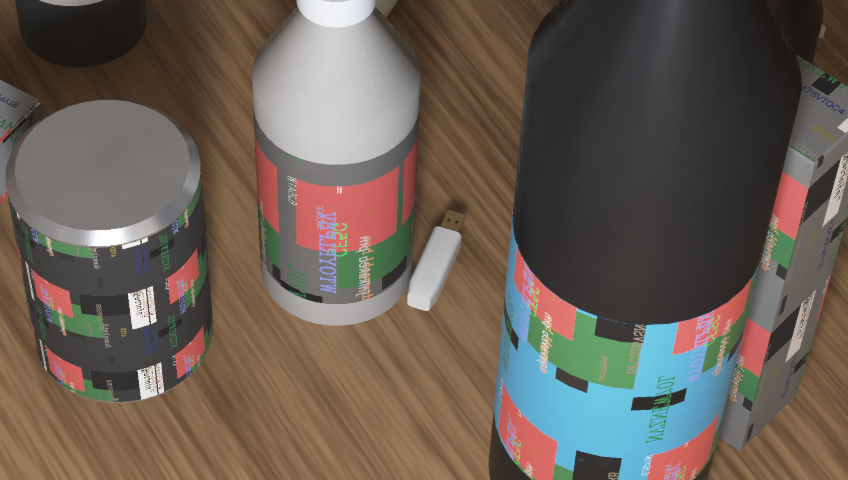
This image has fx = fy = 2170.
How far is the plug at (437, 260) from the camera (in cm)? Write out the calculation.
Physical size ~ 1.4 cm
Edge pixels: (422, 253), (451, 266)
Size in the image = sqrt((451 - 422)**2 + (266 - 253)**2) = 32 px
Distance = focal length * physical size / size in the image = 2170 * 1.4 / 32 = 94.9 cm
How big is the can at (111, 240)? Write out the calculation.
Physical size ~ 12.6 cm
Edge pixels: (92, 101), (135, 401)
Size in the image = sqrt((135 - 92)**2 + (401 - 101)**2) = 303 px
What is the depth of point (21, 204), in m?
0.811
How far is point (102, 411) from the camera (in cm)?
88.4
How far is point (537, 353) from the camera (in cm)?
76.5
